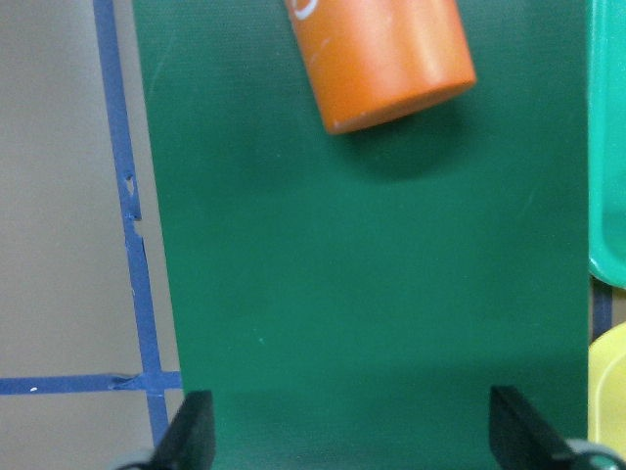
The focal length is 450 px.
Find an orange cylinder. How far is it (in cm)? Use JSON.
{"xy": [385, 59], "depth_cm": 12.0}
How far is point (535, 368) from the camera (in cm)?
16.6
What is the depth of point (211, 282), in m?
0.165
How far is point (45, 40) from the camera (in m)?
0.224
